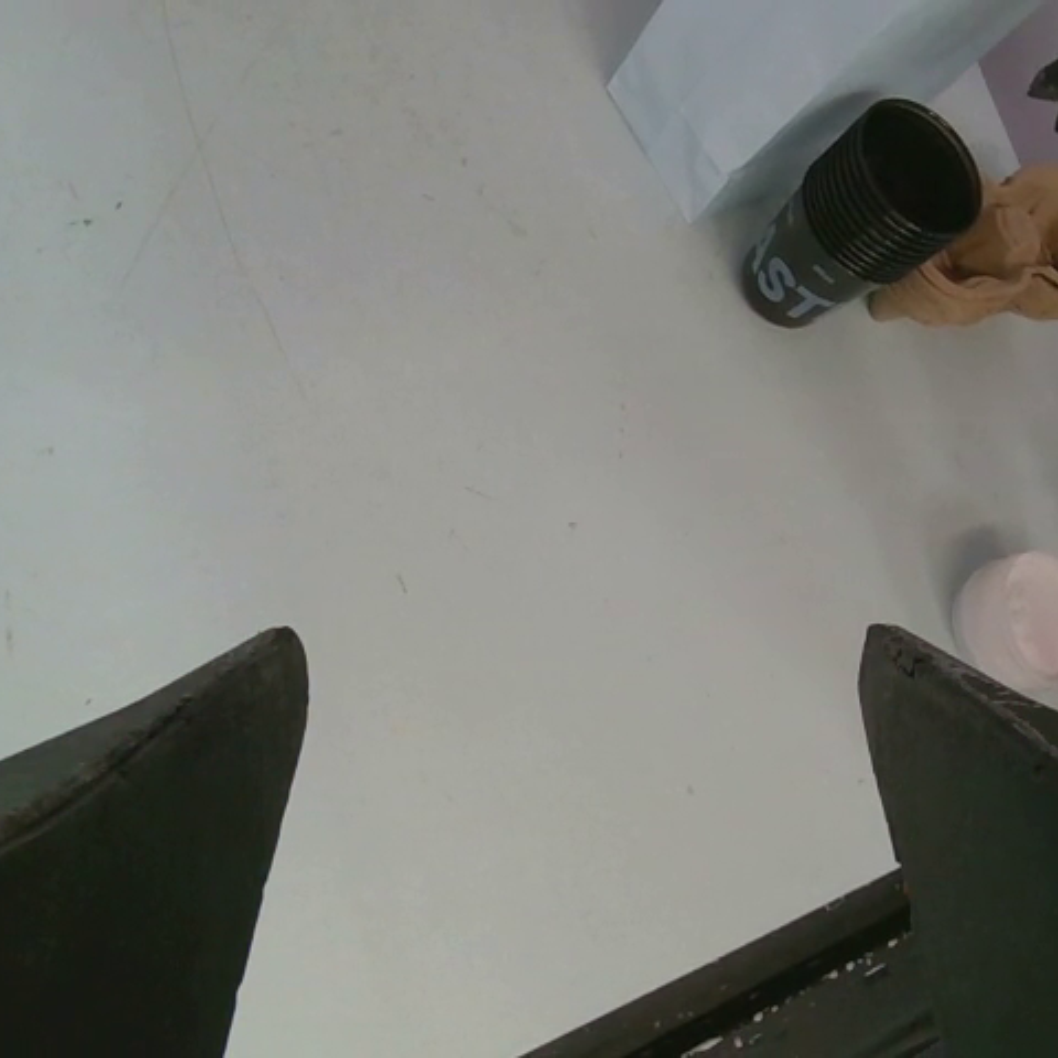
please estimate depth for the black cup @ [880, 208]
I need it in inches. 20.4 in
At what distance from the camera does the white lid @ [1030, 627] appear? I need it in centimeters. 62.2 cm
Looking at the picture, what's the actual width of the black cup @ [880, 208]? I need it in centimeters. 8.1 cm
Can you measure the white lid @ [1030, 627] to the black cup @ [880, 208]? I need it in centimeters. 29.2 cm
